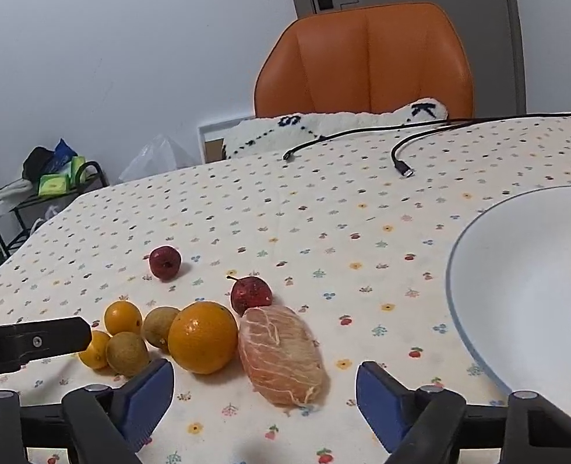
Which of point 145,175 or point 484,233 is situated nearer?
point 484,233

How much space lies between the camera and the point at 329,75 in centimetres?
91.2

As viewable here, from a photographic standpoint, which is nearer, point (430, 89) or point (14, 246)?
point (430, 89)

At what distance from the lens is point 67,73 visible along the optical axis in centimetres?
169.0

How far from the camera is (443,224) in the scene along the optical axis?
31.0cm

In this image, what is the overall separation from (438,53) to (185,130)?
127.0 cm

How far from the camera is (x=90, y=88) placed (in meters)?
1.723

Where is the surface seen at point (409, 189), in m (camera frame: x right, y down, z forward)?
(0.110, -0.039, 0.375)

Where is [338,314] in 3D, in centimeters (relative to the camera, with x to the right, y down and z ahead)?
(3.1, 4.7, 24.8)

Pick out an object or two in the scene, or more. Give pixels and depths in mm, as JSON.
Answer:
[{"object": "peeled pomelo segment", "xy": [282, 355], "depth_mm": 205}, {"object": "table", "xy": [310, 205], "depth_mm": 384}, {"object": "plate", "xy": [514, 287], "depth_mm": 215}]

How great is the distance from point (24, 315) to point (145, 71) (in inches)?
62.91

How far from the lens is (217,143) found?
173.1 centimetres

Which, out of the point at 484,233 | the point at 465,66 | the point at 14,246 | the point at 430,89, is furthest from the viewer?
the point at 14,246

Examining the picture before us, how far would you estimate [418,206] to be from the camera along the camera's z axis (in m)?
0.333

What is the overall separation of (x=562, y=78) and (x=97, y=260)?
151.7cm

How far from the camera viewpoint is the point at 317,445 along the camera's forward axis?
0.567 ft

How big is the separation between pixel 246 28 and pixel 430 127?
1.308 metres

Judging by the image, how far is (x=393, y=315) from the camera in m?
0.238
